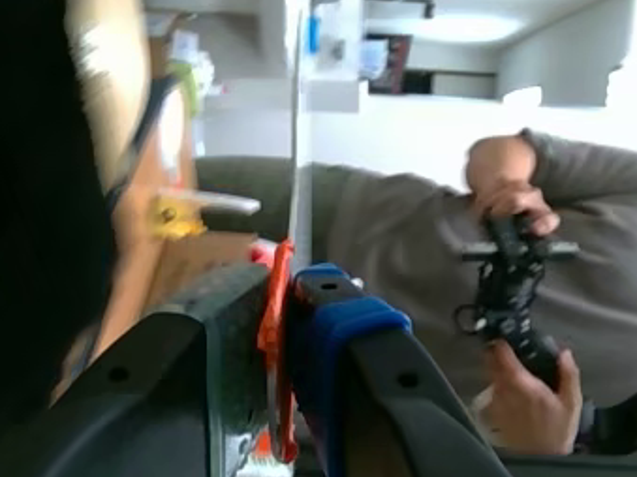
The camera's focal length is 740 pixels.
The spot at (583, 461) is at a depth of 74.7 centimetres.
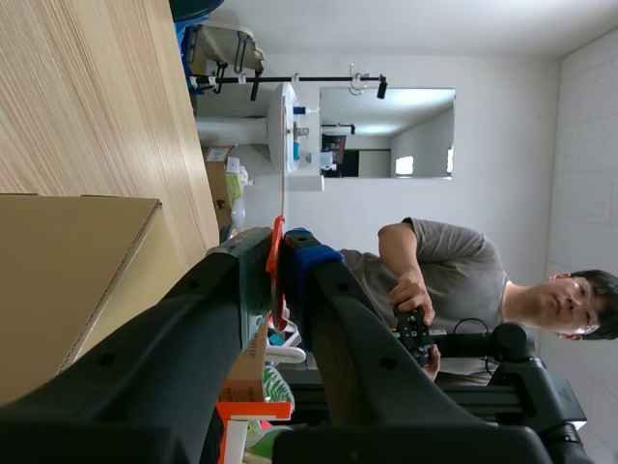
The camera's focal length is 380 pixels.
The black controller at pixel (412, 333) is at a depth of 65.3 centimetres.
